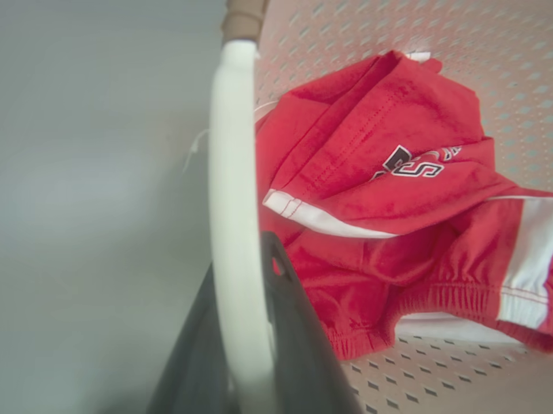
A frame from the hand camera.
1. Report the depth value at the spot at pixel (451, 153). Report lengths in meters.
0.194 m, roughly.
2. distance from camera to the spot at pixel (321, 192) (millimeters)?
The spot at pixel (321, 192) sits about 192 mm away.
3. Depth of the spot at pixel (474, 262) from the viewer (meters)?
Estimated at 0.169 m.
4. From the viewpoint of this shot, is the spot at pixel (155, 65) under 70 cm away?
yes
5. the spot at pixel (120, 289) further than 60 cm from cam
no
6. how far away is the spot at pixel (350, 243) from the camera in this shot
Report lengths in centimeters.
Close to 19.6 cm.
